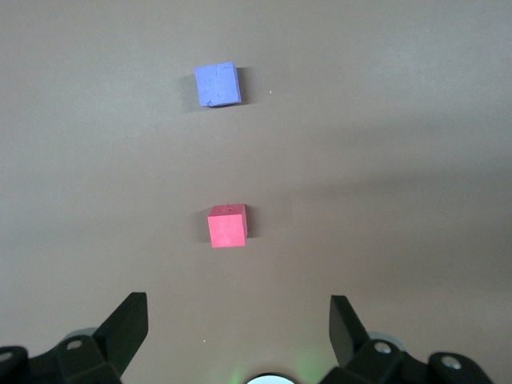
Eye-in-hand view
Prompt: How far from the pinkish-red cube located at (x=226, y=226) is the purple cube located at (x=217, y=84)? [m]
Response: 0.235 m.

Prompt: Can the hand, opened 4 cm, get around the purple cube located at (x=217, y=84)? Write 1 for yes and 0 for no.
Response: 0

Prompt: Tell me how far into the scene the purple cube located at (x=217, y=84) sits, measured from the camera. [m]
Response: 0.478 m.

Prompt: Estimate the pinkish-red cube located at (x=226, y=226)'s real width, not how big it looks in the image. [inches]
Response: 2.7 in.

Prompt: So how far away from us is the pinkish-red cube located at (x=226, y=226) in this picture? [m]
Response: 0.541 m.

